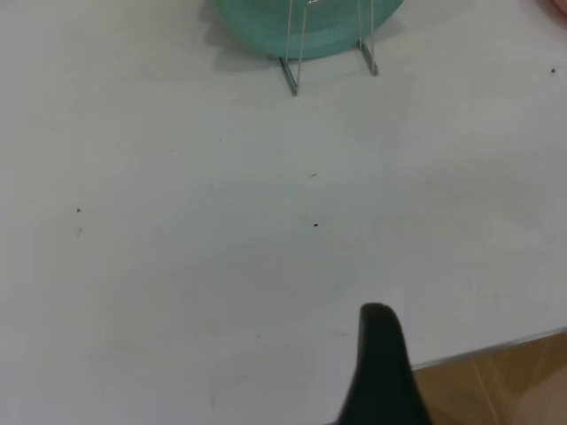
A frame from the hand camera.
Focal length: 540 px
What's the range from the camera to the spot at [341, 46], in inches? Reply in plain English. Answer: The distance between the lens and the spot at [341, 46] is 22.1 in.
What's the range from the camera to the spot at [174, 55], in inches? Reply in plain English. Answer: The distance between the lens and the spot at [174, 55] is 22.6 in.
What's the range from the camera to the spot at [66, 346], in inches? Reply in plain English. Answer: The distance between the lens and the spot at [66, 346] is 17.2 in.
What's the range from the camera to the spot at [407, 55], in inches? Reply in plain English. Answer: The distance between the lens and the spot at [407, 55] is 22.0 in.
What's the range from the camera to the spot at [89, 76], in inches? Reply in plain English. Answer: The distance between the lens and the spot at [89, 76] is 22.3 in.
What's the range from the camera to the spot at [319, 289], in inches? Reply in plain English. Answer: The distance between the lens and the spot at [319, 289] is 17.6 in.
